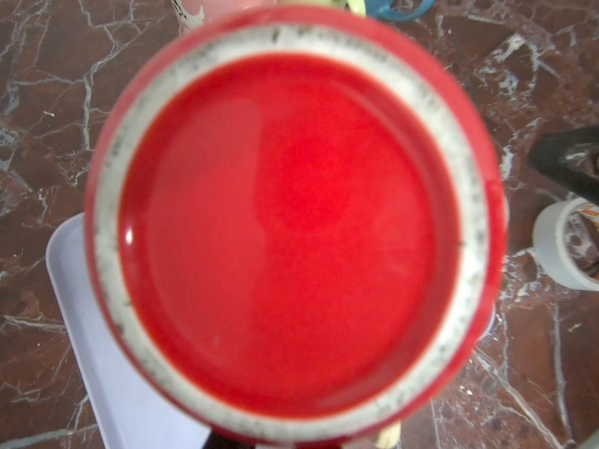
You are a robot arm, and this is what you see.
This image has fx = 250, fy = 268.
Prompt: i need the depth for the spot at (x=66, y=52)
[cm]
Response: 26.2 centimetres, roughly.

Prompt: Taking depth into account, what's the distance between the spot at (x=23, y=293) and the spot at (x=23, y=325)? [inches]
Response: About 1.1 inches.

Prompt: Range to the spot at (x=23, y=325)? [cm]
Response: 22.0 centimetres or so.

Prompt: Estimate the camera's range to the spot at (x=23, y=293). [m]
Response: 0.224 metres from the camera.

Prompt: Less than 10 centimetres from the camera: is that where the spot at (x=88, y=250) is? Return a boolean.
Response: true

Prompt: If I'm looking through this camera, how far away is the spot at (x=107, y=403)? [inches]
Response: Depth: 8.5 inches.

